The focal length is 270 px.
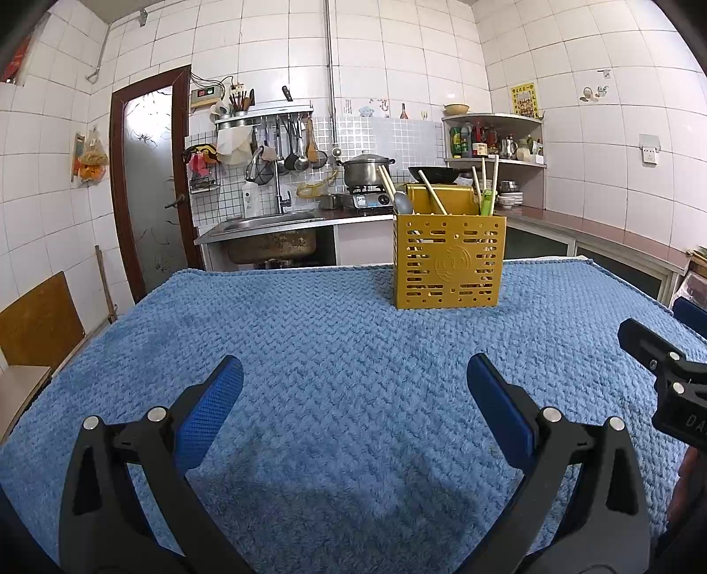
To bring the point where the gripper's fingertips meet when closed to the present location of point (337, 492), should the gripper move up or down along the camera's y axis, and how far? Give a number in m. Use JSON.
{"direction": "down", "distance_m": 0.102}

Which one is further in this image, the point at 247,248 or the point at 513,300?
the point at 247,248

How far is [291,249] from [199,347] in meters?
0.965

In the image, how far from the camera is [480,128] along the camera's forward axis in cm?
151.8

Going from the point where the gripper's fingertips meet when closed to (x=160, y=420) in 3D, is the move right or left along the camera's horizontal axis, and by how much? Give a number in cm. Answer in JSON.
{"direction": "left", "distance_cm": 5.7}

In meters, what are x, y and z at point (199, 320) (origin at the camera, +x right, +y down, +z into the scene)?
(-0.232, 0.058, 0.362)

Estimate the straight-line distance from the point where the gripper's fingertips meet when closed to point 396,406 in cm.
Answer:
11.1

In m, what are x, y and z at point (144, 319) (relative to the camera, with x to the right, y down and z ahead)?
(-0.339, 0.061, 0.345)

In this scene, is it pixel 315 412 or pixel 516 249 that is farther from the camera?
pixel 516 249

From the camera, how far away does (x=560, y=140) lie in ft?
3.999

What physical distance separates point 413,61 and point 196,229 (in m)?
1.927

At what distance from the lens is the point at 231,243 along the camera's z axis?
1.146m

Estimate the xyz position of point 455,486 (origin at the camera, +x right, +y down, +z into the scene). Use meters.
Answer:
(0.067, 0.134, 0.131)

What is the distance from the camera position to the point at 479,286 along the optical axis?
354 mm

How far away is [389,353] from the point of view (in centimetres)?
27.9

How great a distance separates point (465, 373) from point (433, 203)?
0.840ft

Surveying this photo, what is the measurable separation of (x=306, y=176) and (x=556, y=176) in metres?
1.660

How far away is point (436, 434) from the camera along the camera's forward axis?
178mm

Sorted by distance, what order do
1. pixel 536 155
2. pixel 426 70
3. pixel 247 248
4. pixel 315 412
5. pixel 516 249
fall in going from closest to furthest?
pixel 315 412 → pixel 247 248 → pixel 516 249 → pixel 536 155 → pixel 426 70

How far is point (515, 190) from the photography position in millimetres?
1657

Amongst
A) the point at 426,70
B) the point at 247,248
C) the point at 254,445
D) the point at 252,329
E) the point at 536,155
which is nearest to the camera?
the point at 254,445

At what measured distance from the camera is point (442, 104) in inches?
64.63

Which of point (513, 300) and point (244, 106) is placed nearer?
point (513, 300)

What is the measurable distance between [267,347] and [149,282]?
185.8 cm

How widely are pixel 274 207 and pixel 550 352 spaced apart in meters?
1.577

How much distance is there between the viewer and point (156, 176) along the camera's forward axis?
4.408 ft

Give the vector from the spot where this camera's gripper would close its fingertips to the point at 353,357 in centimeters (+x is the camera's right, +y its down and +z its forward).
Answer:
(0.1, 4.4, 14.7)
